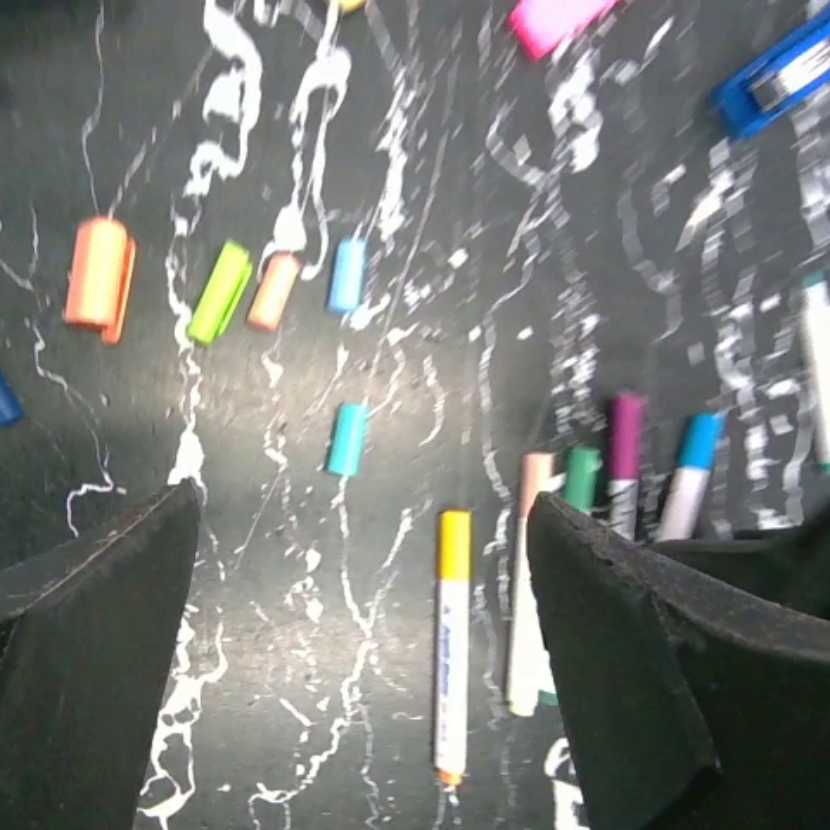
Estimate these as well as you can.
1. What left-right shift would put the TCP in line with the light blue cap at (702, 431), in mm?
175 right
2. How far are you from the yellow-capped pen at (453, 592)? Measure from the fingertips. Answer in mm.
172
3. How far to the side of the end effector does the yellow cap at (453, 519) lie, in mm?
41 right
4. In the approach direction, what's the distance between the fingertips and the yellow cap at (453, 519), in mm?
82
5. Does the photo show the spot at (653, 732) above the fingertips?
no
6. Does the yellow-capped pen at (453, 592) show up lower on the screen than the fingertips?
yes
